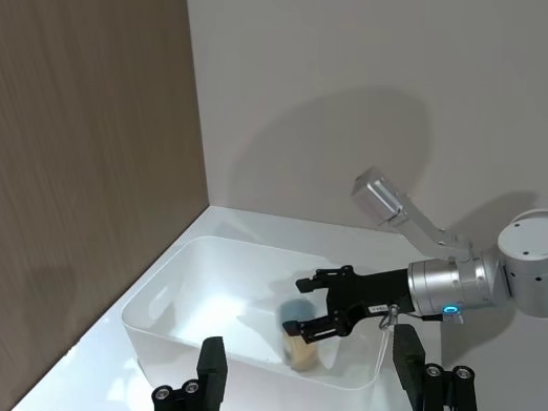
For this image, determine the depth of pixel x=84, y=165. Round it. about 0.57 metres
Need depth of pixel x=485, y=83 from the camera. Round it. about 0.65 metres
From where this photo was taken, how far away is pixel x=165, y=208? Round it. about 0.78 metres
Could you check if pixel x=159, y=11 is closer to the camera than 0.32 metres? no
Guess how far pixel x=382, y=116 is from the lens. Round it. about 0.73 metres
